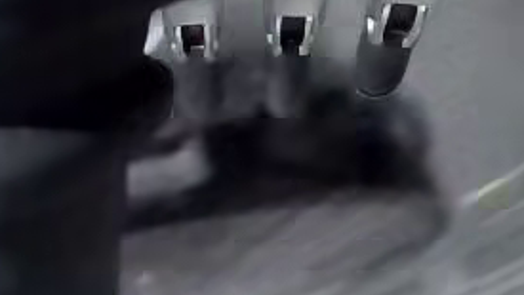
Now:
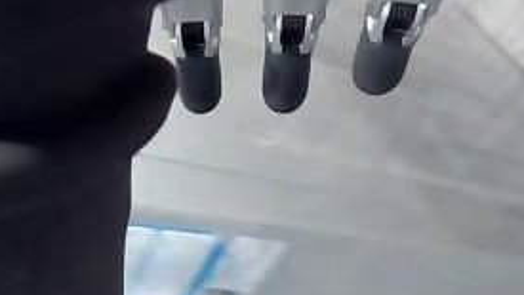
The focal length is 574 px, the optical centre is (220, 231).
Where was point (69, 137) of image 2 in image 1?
on the gripper
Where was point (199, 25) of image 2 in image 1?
on the gripper
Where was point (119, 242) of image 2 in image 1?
on the gripper
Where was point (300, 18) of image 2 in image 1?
on the gripper
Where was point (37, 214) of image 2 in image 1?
on the gripper
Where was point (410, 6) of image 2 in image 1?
on the gripper
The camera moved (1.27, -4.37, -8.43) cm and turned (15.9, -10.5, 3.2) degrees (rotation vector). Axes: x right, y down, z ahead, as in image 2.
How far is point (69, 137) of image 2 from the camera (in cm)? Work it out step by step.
Same point in image 1: it moves with the camera, so can't triangulate
Estimated depth ≈ 6.4 cm
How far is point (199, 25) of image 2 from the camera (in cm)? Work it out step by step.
Same point in image 1: it moves with the camera, so can't triangulate
Estimated depth ≈ 14.3 cm
